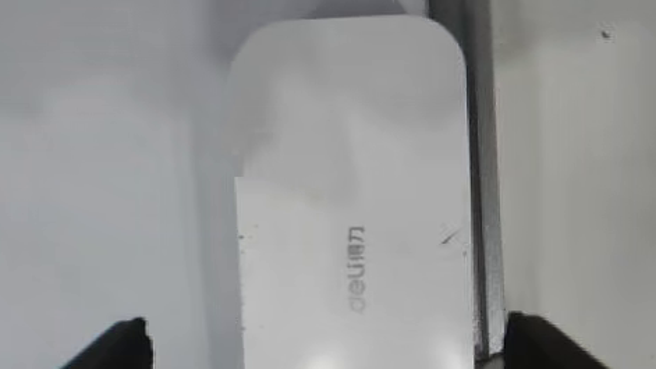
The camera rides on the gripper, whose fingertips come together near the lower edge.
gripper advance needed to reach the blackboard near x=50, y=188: 97 millimetres
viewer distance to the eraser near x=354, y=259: 176 millimetres
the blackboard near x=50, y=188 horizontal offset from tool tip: 81 millimetres left
